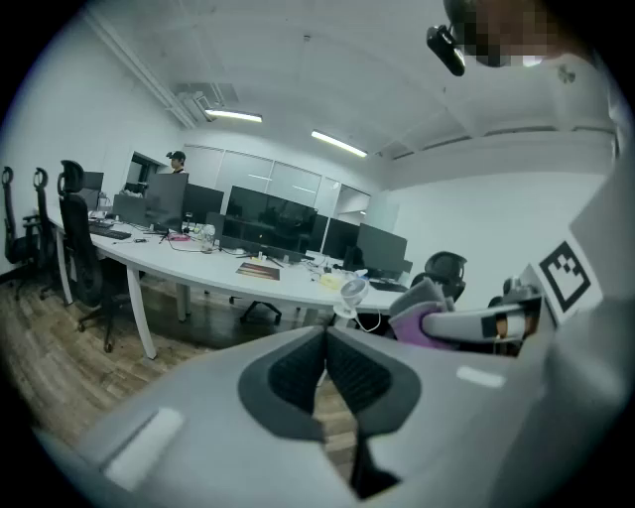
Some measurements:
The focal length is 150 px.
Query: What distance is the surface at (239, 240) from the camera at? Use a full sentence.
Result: The scene depth at the surface at (239, 240) is 3.2 ft.
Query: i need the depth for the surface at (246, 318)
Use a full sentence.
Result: Seen from the camera, the surface at (246, 318) lies at a depth of 4.6 ft.
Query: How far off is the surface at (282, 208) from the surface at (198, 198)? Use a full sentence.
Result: The segment joining the surface at (198, 198) and the surface at (282, 208) has a length of 3.2 ft.
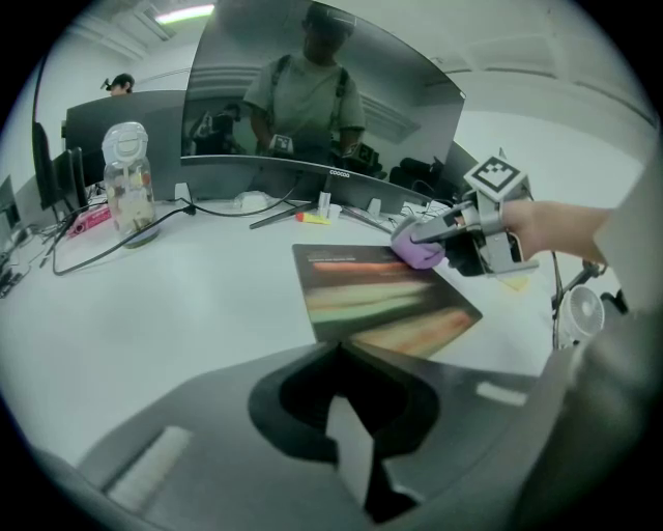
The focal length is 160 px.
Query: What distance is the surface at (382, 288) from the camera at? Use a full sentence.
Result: The scene depth at the surface at (382, 288) is 0.6 ft.
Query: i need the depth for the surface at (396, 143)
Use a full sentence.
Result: Seen from the camera, the surface at (396, 143) lies at a depth of 1.0 ft.
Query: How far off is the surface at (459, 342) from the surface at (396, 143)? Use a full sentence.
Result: The segment joining the surface at (396, 143) and the surface at (459, 342) has a length of 1.3 ft.
